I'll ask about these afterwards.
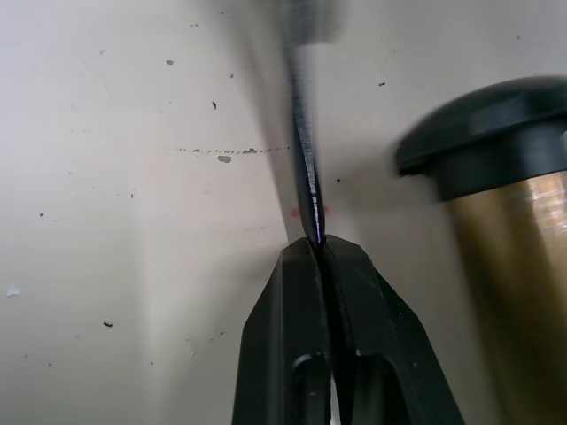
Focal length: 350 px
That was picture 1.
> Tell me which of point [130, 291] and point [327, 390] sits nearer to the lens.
point [327, 390]
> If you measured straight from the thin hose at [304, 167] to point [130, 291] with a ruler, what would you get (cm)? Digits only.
6.1
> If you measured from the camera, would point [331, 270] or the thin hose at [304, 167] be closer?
point [331, 270]
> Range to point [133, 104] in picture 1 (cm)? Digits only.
10.9
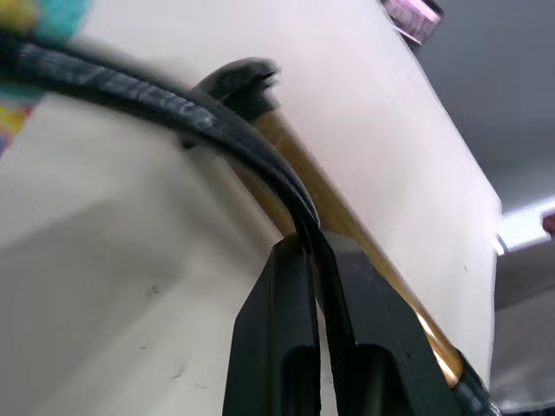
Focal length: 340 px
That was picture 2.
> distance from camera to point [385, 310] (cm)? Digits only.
6.4
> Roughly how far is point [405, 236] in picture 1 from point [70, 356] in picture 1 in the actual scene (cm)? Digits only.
10.0
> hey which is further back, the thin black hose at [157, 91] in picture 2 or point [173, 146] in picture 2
point [173, 146] in picture 2
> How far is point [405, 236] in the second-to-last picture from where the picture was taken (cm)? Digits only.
10.0
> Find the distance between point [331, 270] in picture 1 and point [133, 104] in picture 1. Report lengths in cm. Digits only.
8.0
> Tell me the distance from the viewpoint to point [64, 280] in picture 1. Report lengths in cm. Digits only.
10.0
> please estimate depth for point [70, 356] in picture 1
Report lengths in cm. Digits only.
9.7
